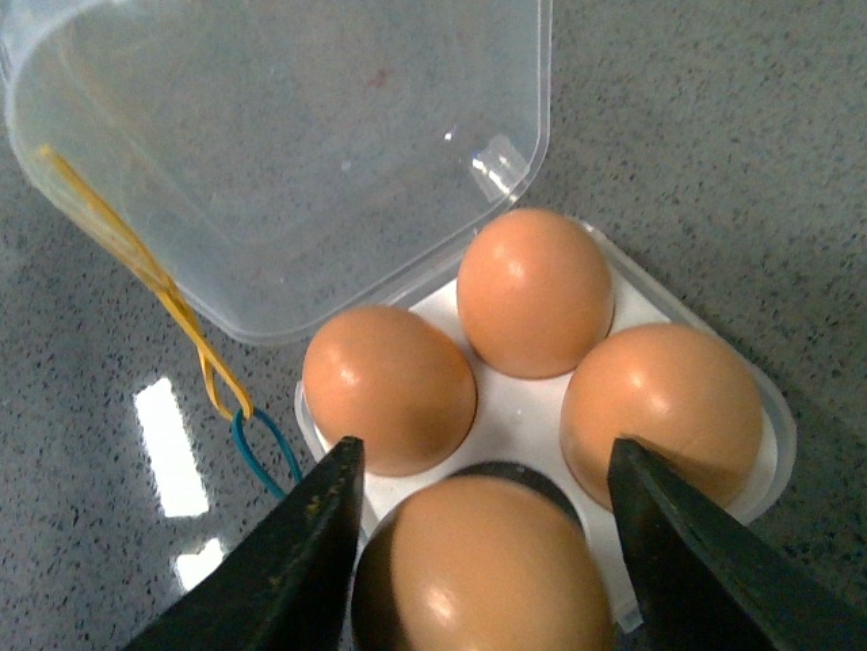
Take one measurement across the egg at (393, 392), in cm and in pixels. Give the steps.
Real size ≈ 4.4 cm
Edges: (315, 337), (461, 440)
Apparent size = √((461 - 315)² + (440 - 337)²) = 179 px
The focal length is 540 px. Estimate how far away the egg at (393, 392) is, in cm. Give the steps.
Depth = focal length × real size / apparent size = 540 × 4.4 / 179 = 13.3 cm
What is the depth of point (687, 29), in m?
0.251
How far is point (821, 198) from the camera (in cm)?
18.4
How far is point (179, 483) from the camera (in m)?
0.190
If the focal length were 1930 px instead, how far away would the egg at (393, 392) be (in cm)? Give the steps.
Depth = focal length × real size / apparent size = 1930 × 4.4 / 179 = 47.4 cm
